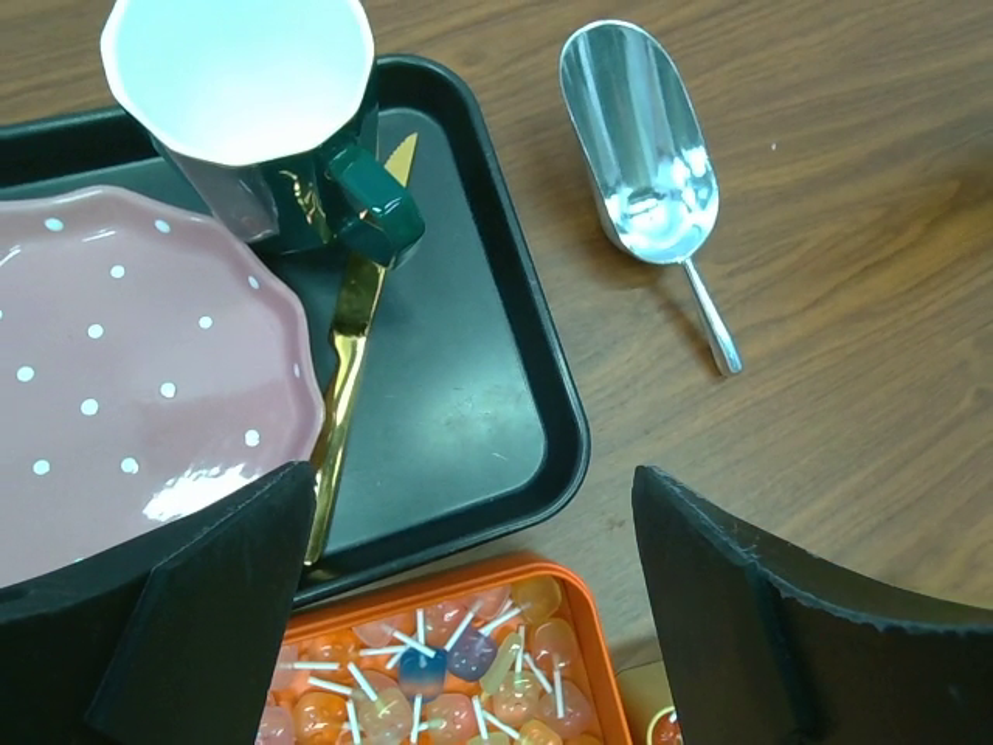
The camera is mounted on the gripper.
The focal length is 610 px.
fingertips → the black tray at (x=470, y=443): 14.6 cm
